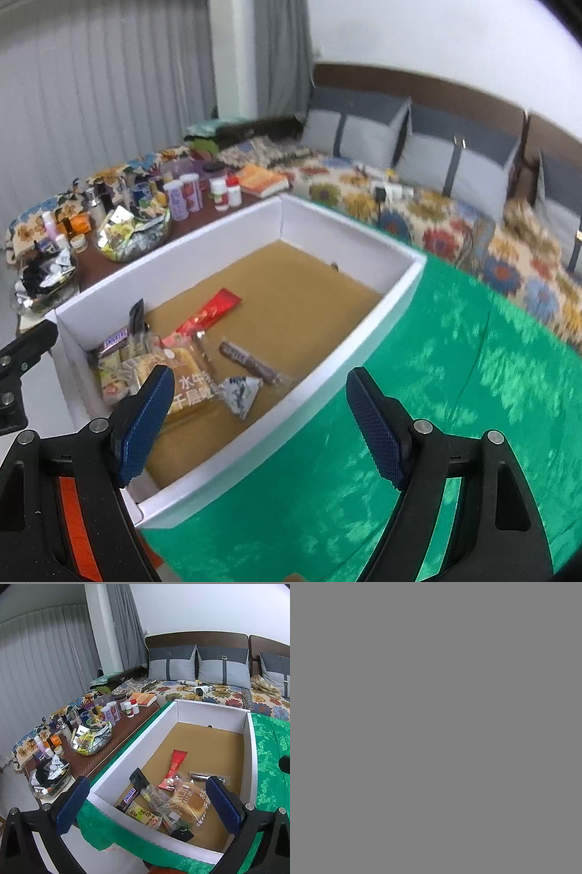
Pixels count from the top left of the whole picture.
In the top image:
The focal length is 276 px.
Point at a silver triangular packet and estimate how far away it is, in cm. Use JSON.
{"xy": [240, 393], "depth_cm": 30.1}
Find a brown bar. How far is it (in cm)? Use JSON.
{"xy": [250, 362], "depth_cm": 35.2}
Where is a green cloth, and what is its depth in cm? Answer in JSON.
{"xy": [463, 403], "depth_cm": 28.3}
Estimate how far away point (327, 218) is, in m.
0.457
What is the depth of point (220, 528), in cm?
20.8
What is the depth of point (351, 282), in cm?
47.1
